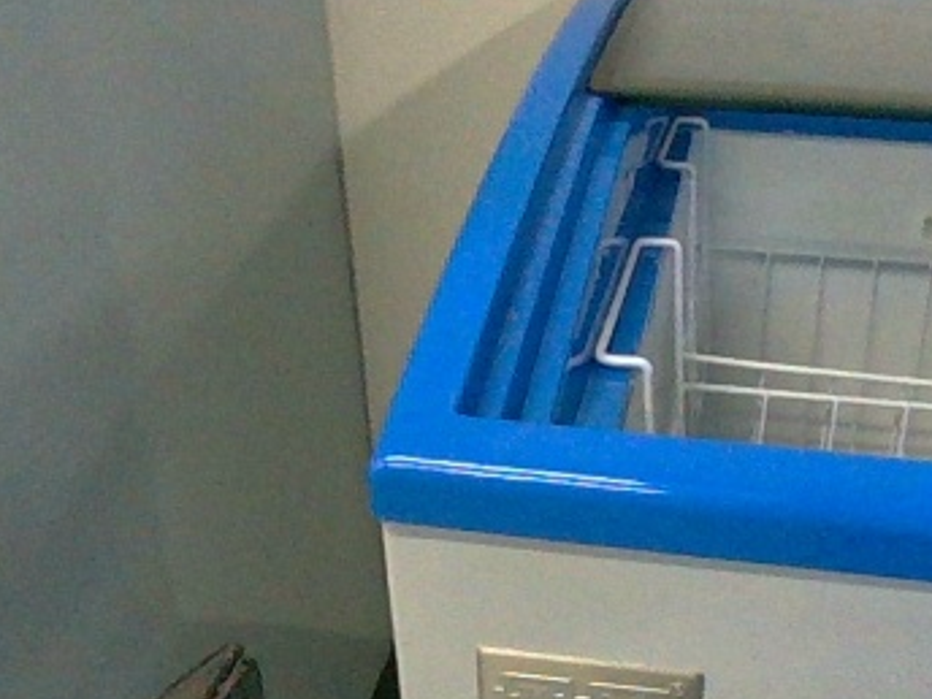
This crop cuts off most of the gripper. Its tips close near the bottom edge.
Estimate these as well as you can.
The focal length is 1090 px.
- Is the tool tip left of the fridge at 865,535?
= Yes
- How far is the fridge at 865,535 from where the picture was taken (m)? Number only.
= 0.29
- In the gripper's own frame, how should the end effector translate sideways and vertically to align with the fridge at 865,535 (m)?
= right: 0.06; down: 0.09
